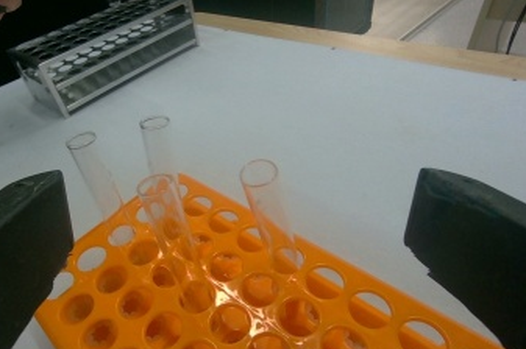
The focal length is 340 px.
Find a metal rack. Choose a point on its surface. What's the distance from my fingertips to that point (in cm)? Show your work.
Where the fingertips would meet: at (240, 203), depth ≈ 11.2 cm
Metal rack: at (72, 63), depth ≈ 41.8 cm
Forward = object depth - fingertip depth = 41.8 - 11.2 = 30.6 cm
Right of the fingertips ≈ -18.3 cm
Down from the fingertips ≈ -15.6 cm
Distance = sqrt(forward^2 + right^2 + down^2) = sqrt(30.6^2 + (-18.3)^2 + (-15.6)^2) = 38.9 cm
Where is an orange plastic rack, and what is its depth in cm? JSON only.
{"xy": [325, 320], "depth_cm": 15.1}
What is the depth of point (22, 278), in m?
0.068
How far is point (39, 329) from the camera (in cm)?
22.2
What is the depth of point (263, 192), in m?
0.129
